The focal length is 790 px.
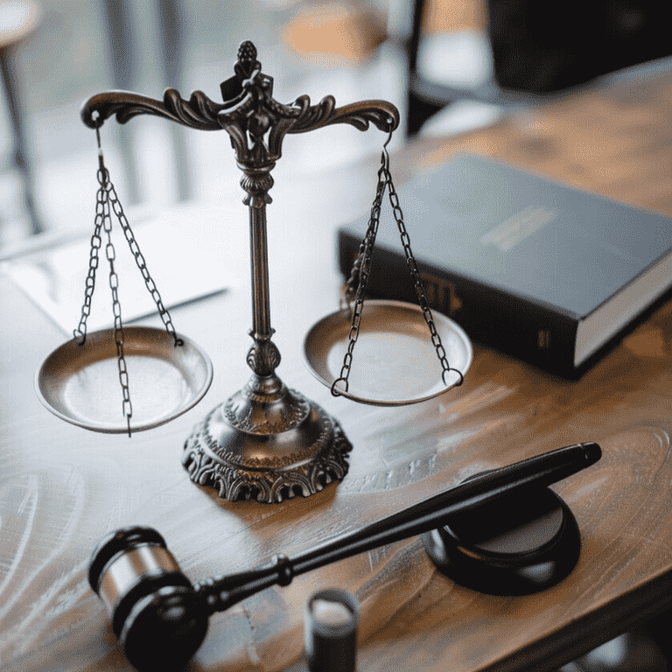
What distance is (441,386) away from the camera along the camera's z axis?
26.6 inches

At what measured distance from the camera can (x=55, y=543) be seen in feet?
2.11

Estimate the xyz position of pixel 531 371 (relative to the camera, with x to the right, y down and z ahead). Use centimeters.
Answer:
(21, 4, 86)

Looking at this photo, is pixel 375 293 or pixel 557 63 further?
pixel 557 63

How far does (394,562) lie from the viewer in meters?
0.63

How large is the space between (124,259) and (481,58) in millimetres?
1994

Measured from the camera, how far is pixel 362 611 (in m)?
0.59

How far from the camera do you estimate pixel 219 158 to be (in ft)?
9.95

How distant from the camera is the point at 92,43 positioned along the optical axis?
2.61 m

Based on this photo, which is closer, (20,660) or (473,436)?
(20,660)

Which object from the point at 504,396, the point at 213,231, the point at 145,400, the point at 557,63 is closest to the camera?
the point at 145,400

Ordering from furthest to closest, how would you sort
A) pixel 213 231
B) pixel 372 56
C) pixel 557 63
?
pixel 372 56, pixel 557 63, pixel 213 231

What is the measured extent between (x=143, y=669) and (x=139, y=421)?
192mm

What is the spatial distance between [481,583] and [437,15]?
244 cm

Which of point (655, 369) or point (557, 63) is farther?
point (557, 63)

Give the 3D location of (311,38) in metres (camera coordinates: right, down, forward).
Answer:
(-0.08, -1.00, 2.67)

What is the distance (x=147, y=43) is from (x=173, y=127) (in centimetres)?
30

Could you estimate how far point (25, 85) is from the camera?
8.70ft

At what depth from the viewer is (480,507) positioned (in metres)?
0.60

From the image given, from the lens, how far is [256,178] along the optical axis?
0.56 meters

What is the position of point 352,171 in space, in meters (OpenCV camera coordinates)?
(0.03, -0.27, 1.29)

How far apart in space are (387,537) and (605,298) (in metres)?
0.38

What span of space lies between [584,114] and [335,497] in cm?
111
